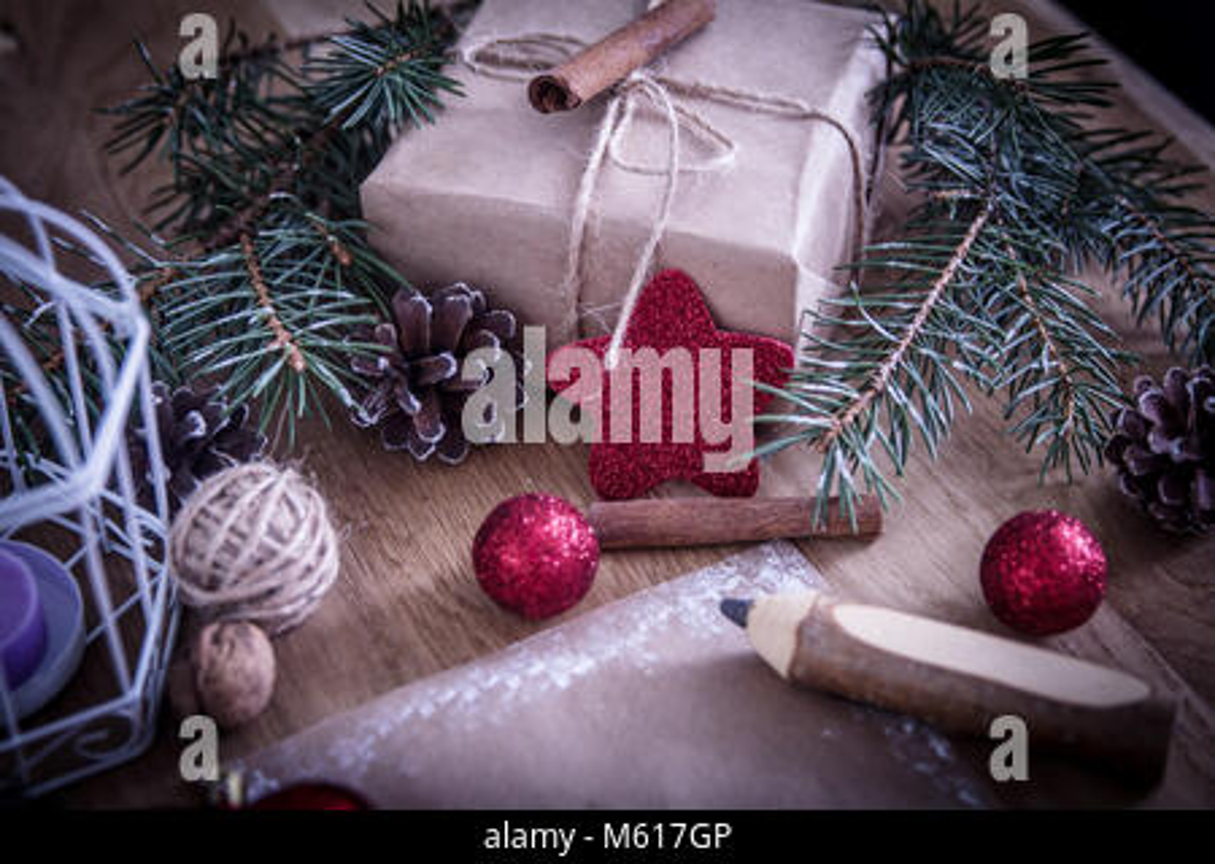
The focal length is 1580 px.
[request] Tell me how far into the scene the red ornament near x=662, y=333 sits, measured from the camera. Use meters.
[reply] 0.50 meters
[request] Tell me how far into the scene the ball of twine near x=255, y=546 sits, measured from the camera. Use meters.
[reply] 0.44 meters
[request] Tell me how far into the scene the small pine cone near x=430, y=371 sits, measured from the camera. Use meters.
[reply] 0.50 meters
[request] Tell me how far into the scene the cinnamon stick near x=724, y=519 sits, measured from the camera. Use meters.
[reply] 0.49 meters
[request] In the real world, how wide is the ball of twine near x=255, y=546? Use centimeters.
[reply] 5 centimeters
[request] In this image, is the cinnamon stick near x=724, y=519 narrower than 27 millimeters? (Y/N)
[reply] Y
